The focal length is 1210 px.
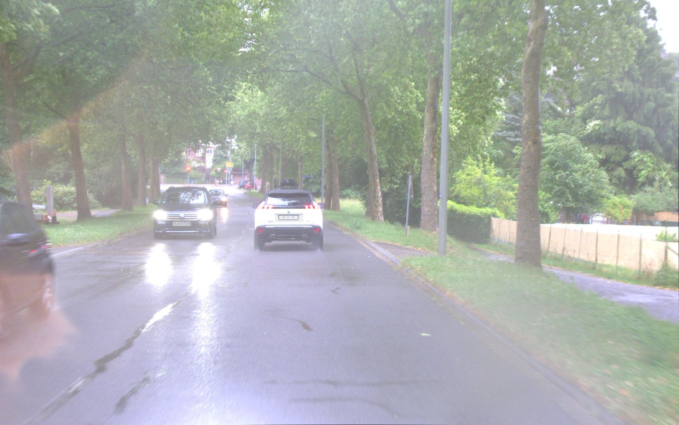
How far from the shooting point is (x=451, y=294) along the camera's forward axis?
17.3m

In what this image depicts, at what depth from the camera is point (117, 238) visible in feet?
118

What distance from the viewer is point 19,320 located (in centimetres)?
1246

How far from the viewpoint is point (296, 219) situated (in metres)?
29.8

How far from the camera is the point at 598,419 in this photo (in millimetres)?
8262

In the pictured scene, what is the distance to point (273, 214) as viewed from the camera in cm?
2989

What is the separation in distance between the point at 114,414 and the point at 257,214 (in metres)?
21.7

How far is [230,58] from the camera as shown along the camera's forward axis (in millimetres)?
52383

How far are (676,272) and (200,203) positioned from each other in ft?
47.3

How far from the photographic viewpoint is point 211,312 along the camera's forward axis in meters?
15.3

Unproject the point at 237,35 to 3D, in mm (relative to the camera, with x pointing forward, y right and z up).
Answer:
(48631, -3988, 6891)

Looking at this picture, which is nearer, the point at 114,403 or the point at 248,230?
the point at 114,403

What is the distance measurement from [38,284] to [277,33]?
4082cm

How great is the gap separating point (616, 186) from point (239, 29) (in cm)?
3105

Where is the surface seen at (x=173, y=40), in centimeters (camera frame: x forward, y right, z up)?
(4553, -616, 624)

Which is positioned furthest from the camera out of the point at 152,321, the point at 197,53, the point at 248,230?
the point at 197,53

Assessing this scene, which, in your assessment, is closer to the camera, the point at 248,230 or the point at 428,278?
the point at 428,278

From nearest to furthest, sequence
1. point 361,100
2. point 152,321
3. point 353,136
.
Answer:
point 152,321 → point 361,100 → point 353,136

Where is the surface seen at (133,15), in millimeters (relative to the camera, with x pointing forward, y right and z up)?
(42469, -7134, 6704)

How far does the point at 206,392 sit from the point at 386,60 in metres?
40.3

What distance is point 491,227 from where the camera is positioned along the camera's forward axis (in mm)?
63025

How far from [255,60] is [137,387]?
137 feet

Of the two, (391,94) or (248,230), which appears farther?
(391,94)
